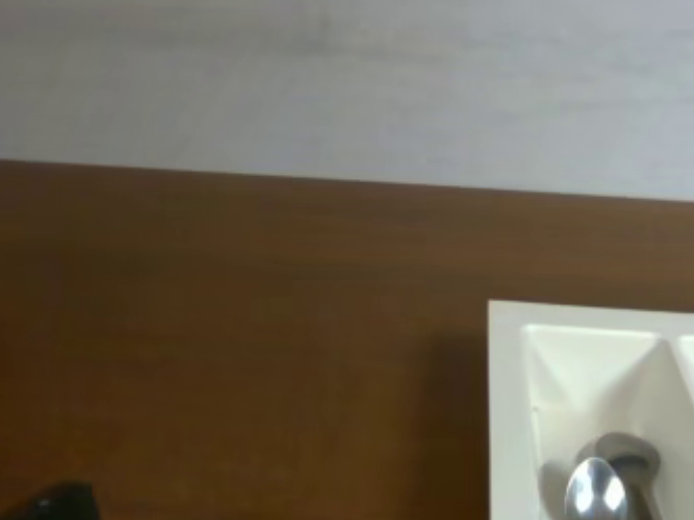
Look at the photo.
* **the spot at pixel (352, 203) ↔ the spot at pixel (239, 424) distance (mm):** 275
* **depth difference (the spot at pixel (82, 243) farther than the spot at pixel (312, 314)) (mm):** 96
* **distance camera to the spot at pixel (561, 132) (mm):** 575
